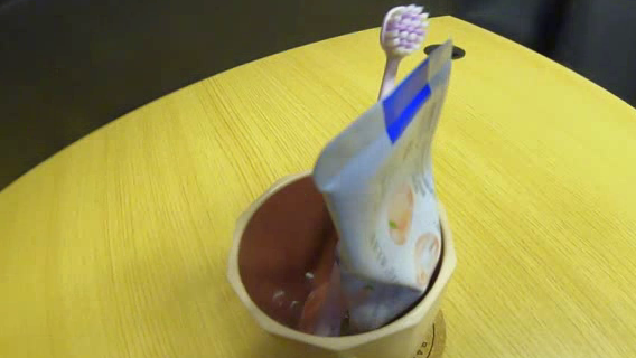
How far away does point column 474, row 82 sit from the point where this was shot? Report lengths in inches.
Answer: 14.4
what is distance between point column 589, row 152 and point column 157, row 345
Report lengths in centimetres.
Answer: 39.6
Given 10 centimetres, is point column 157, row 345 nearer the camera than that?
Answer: Nope.
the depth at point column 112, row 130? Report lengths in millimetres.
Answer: 407
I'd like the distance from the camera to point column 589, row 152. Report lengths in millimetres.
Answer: 260
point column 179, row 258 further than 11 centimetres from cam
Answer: Yep.
